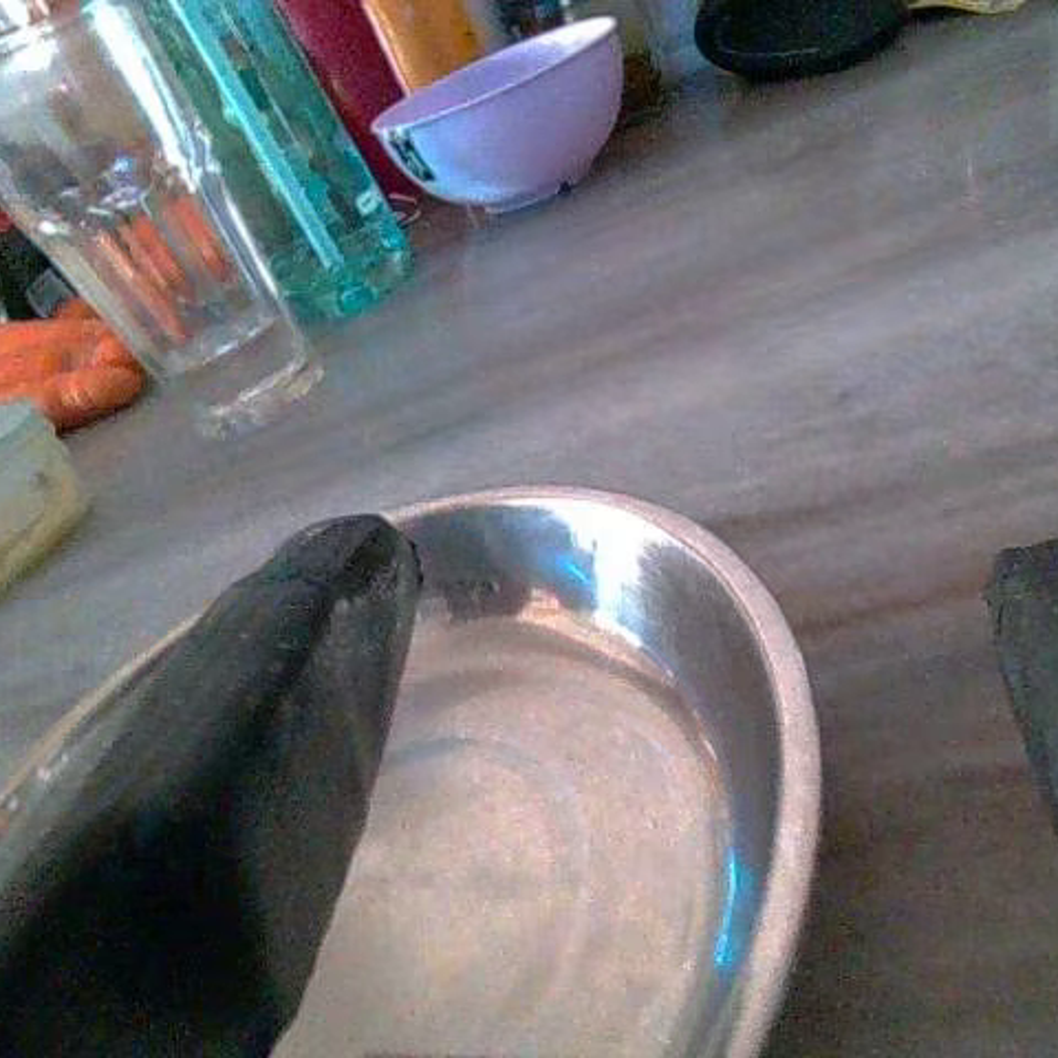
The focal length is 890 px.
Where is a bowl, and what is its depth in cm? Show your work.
Pixel: (510, 131)
Endpoints: (410, 177), (622, 78)
Apparent span = sqrt((622 - 410)^2 + (177 - 78)^2) = 234 px
Actual span: about 11.5 cm
Depth = focal length * actual span / apparent span = 890 * 11.5 / 234 = 43.7 cm
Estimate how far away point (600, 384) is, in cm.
26.5
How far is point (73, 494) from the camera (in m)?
0.350
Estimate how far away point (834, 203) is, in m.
0.299
